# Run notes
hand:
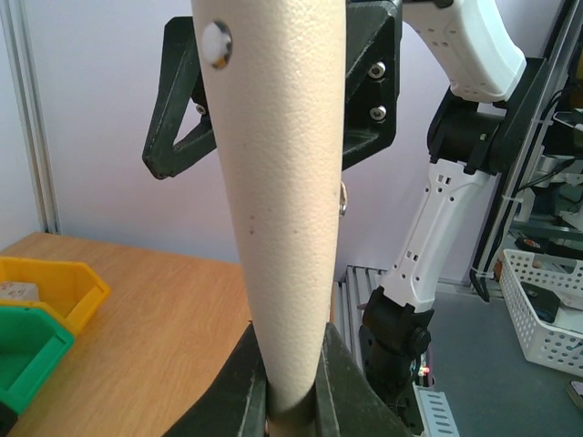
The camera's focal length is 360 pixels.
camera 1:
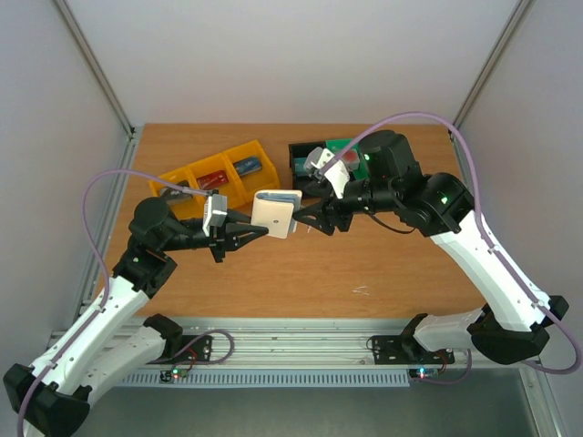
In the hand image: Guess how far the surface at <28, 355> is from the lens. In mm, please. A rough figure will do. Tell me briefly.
506 millimeters, roughly.

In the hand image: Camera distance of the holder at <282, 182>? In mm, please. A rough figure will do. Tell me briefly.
Depth: 54 millimeters.

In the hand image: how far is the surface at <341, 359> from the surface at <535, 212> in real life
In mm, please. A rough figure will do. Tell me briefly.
Straight line: 1452 millimeters.

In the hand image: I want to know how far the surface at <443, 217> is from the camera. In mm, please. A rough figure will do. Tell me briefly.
Depth: 432 millimeters.

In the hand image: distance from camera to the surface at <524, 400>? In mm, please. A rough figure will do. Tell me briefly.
It's about 530 millimeters away.

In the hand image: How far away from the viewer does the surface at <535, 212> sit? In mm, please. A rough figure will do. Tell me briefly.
Roughly 1242 millimeters.

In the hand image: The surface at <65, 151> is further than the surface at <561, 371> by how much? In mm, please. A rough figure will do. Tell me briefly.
About 199 millimeters.

